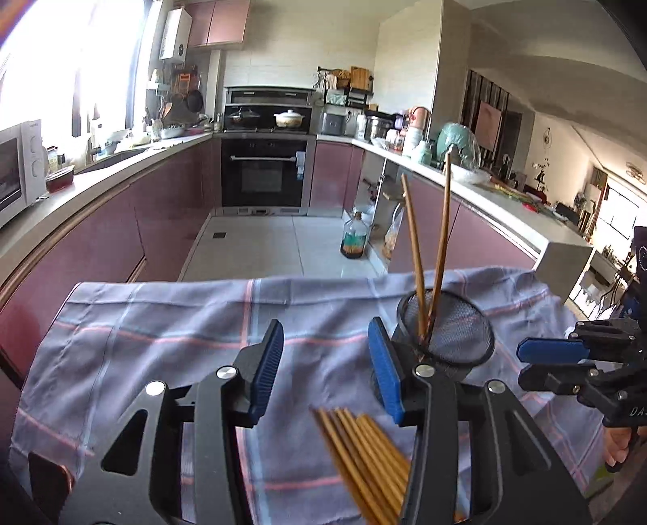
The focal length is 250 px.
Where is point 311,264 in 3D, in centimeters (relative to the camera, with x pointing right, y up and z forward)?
(-9.6, -2.3, 173.8)

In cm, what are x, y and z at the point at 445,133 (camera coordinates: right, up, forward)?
(81.1, 86.7, 137.7)

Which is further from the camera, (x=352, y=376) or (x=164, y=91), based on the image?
(x=164, y=91)

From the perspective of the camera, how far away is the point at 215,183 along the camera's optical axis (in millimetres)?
2058

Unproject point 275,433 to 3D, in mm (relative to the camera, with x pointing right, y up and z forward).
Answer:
(-43, -148, 173)

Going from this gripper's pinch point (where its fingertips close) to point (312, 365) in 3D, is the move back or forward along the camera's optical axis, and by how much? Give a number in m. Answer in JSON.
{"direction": "forward", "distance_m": 0.112}

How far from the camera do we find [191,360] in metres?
0.217

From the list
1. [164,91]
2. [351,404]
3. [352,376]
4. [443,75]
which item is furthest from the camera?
[164,91]

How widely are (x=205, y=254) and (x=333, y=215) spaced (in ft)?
4.332

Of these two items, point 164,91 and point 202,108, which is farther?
point 202,108

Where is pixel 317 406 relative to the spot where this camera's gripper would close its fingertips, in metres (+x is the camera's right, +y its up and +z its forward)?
(-0.008, -0.101, 0.073)

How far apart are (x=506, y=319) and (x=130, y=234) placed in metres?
1.120

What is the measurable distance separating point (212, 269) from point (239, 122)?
1.374 meters

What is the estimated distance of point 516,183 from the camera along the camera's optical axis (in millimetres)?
2024

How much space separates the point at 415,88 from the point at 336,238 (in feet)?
4.779

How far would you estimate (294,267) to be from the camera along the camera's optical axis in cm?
168.9

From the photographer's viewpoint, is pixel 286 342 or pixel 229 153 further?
pixel 229 153

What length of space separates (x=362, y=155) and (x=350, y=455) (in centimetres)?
206.5

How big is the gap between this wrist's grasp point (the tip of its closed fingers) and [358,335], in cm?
16.8

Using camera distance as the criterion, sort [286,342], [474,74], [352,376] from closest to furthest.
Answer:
[352,376], [286,342], [474,74]

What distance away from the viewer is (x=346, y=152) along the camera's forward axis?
2.130 meters

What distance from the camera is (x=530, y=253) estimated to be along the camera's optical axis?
1.839 ft

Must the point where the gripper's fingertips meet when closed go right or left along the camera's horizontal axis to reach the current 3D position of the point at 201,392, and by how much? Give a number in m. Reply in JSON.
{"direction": "left", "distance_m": 0.040}

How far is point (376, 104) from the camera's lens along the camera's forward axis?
7.357 ft

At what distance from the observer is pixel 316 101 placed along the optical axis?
227.4 centimetres

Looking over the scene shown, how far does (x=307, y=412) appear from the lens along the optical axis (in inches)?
7.75

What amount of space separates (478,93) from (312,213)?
3.077 m
